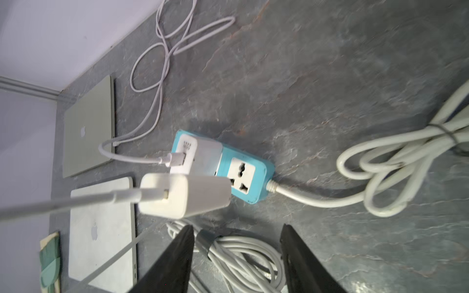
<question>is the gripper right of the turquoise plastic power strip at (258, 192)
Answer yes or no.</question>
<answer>No.</answer>
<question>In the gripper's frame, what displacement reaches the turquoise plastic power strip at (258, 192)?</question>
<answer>2.5 centimetres to the right, then 4.5 centimetres down, then 8.4 centimetres forward.</answer>
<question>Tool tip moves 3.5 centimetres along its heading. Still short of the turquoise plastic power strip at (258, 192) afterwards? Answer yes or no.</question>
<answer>Yes.</answer>
